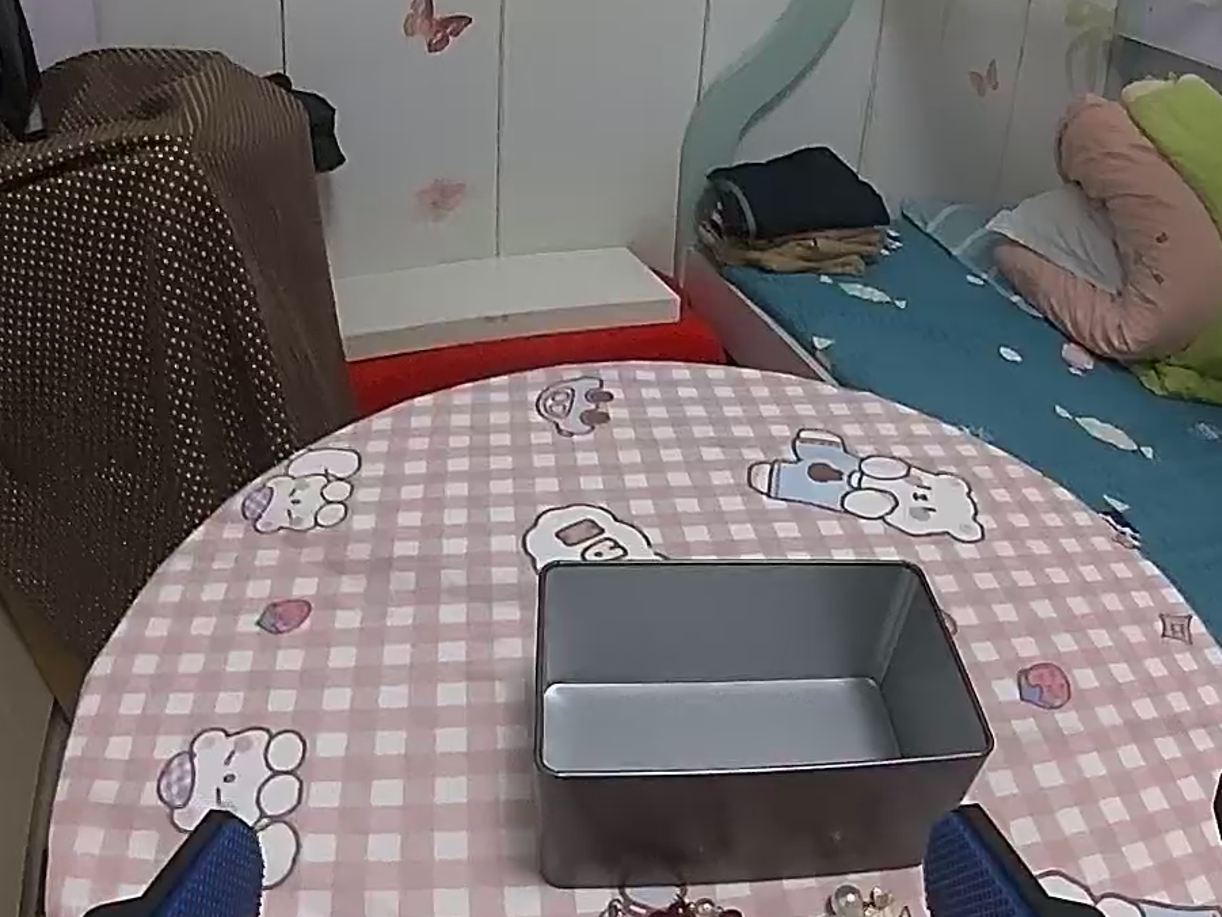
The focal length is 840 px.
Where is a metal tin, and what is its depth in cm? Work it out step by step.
Pixel: (730, 718)
Endpoints: (759, 562), (765, 879)
Size in the image = sqrt((765 - 759)^2 + (879 - 562)^2) = 317 px
True size ≈ 11.6 cm
Depth = focal length * true size / size in the image = 840 * 11.6 / 317 = 30.7 cm
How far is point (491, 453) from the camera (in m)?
0.480
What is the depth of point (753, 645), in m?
0.336
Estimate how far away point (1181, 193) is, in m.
1.116
